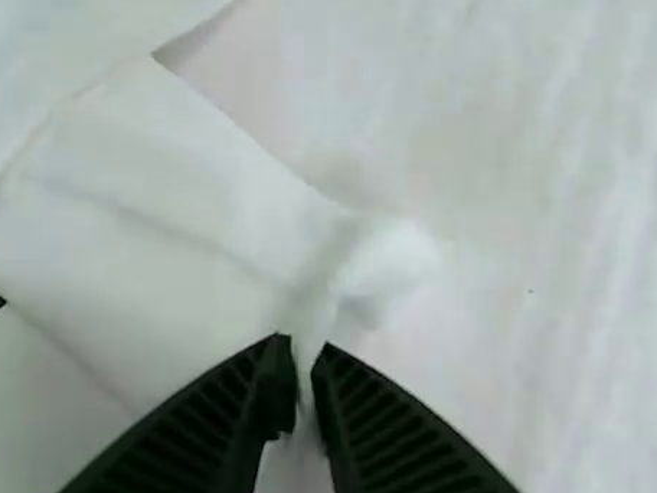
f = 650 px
1. closest to cam between the white shirt @ (154, 248) and the spot at (275, 382)?
A) the white shirt @ (154, 248) B) the spot at (275, 382)
B
2. What distance separates the spot at (608, 374) from the camera?
A) 93mm B) 131mm
B
3. Distance of the spot at (177, 52) from the lens?
A) 80mm B) 163mm
B
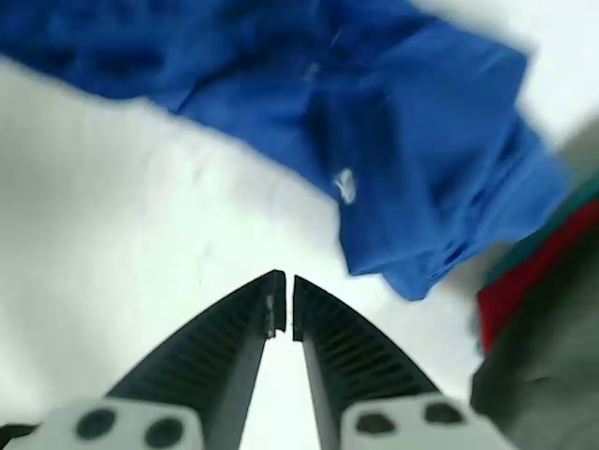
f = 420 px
4. closest to cam between the spot at (274, 223) and the spot at (510, 52)?
A) the spot at (510, 52) B) the spot at (274, 223)
A
5. What distance separates the blue shirt @ (411, 132) from the camera?
A) 169mm B) 77mm C) 371mm D) 813mm
A
6. Distance of the spot at (72, 307) from the lens?
A) 2139mm B) 1015mm C) 482mm D) 229mm
D
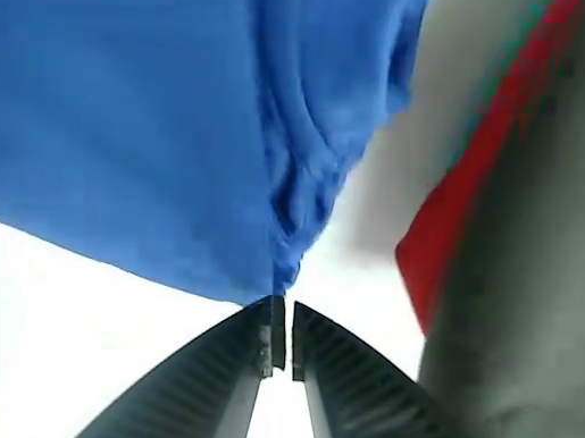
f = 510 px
7. closest to cam between the spot at (56, 291) and the blue shirt @ (109, 117)?
A) the spot at (56, 291) B) the blue shirt @ (109, 117)
B
8. What distance separates the red shirt @ (471, 185) from the camera?
A) 25mm B) 52mm C) 108mm
C
9. Distance of the spot at (115, 121) from the lens?
A) 1258mm B) 279mm C) 593mm D) 131mm
D
